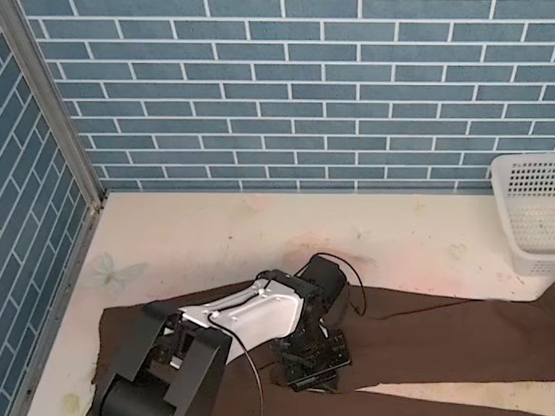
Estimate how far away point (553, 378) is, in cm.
96.6
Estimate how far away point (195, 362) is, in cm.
52.9
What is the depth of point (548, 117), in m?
1.128
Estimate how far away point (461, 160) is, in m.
1.213
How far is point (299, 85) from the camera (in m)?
1.066
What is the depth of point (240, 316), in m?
0.609
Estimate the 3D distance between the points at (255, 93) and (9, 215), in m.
0.464
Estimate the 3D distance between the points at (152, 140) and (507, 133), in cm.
70.4
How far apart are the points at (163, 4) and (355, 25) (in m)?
0.312
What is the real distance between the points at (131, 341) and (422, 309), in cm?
59.9
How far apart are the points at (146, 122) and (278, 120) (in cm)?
25.2
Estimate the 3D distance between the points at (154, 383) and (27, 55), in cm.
71.9
